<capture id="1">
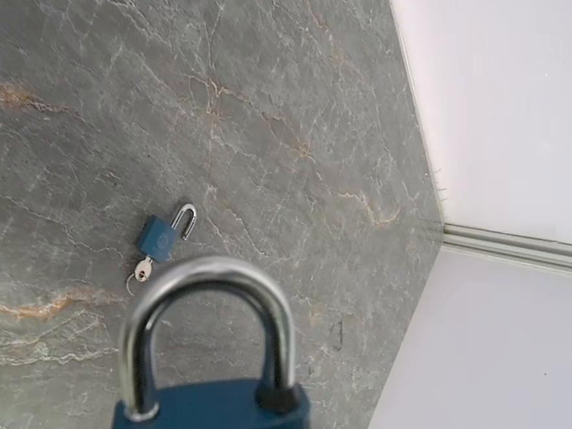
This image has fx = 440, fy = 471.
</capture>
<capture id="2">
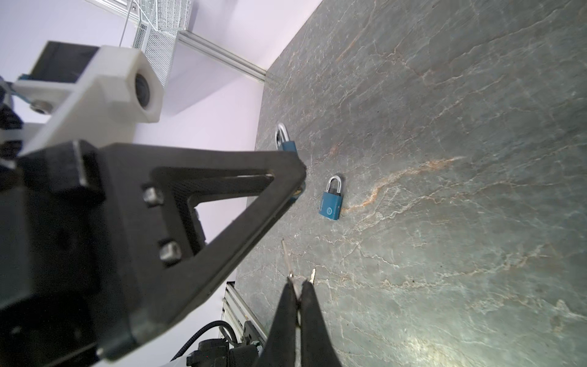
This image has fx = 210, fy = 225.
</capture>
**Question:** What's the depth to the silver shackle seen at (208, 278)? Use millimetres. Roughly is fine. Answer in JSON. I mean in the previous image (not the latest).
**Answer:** {"result_mm": 75}

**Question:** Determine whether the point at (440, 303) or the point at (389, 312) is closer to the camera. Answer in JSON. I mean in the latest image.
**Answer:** {"result": "point at (440, 303)"}

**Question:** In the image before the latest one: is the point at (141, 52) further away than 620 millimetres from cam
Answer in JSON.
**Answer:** {"result": false}

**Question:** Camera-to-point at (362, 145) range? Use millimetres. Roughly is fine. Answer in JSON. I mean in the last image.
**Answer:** {"result_mm": 299}

